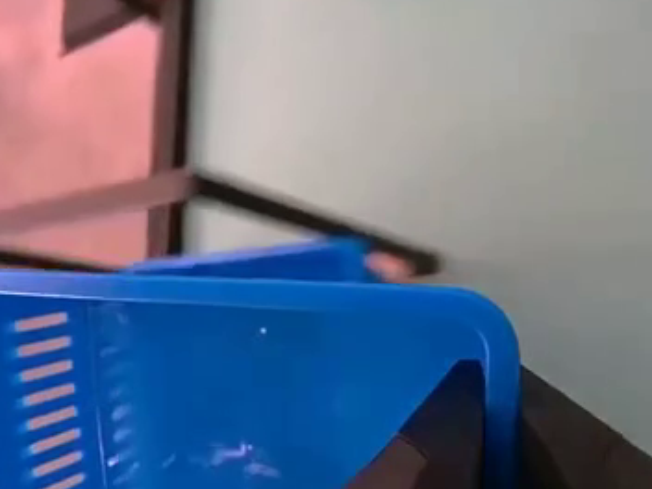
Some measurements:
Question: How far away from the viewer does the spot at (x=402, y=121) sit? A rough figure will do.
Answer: About 38 cm.

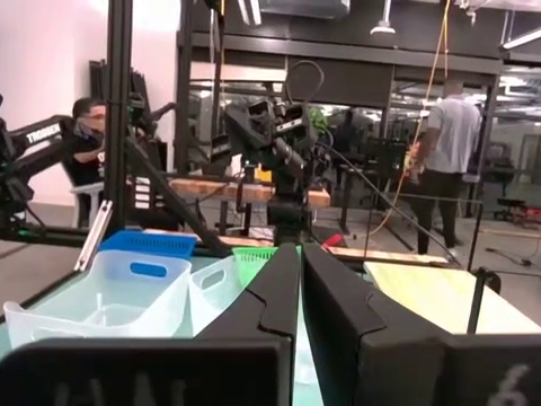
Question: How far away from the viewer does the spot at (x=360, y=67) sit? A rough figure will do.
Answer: About 336 cm.

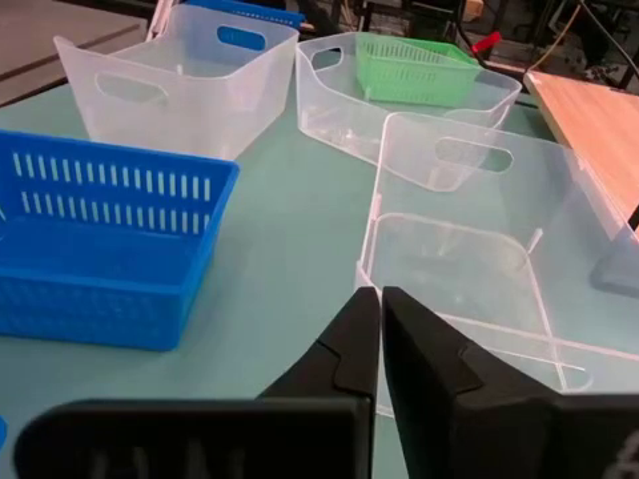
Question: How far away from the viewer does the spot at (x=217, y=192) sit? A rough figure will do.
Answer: About 29 cm.

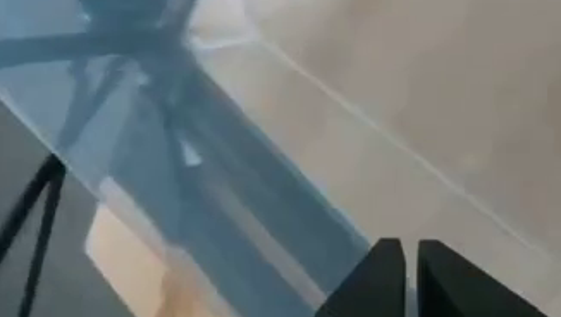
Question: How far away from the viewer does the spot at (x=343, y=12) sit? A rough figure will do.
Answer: About 19 cm.

